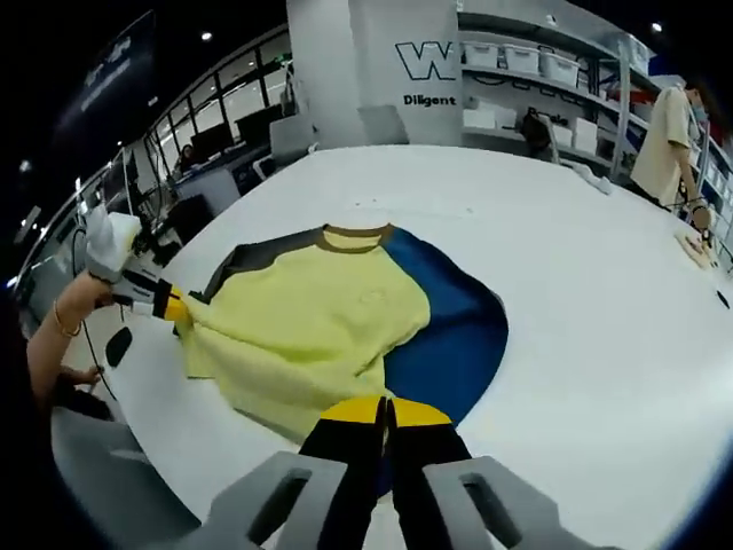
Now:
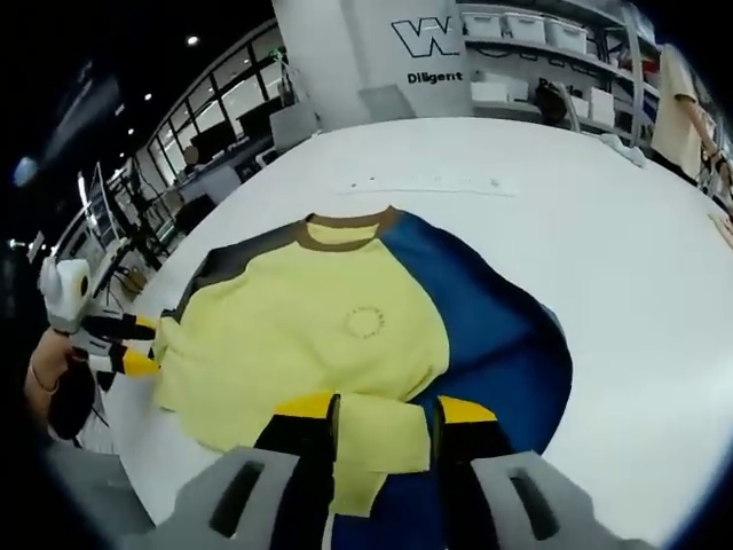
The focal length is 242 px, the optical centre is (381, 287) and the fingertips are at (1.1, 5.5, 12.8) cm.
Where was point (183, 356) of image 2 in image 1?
[213, 330]
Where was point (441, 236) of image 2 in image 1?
[426, 247]
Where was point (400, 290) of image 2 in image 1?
[396, 281]
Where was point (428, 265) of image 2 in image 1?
[417, 265]
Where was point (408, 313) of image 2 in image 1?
[402, 295]
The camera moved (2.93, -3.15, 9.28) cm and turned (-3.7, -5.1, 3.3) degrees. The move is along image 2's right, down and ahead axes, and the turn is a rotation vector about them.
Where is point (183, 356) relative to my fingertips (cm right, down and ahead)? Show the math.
Match in image 1: (213, 330)
Lens distortion: too large to triangulate
Depth ≈ 20.6 cm
Right of the camera ≈ -23.4 cm
Down from the camera ≈ 8.2 cm
From the fingertips = (right, down, depth) - fingertips = (-23.4, 8.2, 20.6) - (1.1, 5.5, 12.8) = (-24.5, 2.7, 7.8) cm
If I closed now, would that point be between the fingertips? no
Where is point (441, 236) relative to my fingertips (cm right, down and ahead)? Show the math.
Match in image 1: (426, 247)
Lens distortion: too large to triangulate
Depth ≈ 22.5 cm
Right of the camera ≈ 5.8 cm
Down from the camera ≈ -4.9 cm
From the fingertips = (right, down, depth) - fingertips = (5.8, -4.9, 22.5) - (1.1, 5.5, 12.8) = (4.7, -10.4, 9.7) cm
If I closed now, would that point be between the fingertips? no
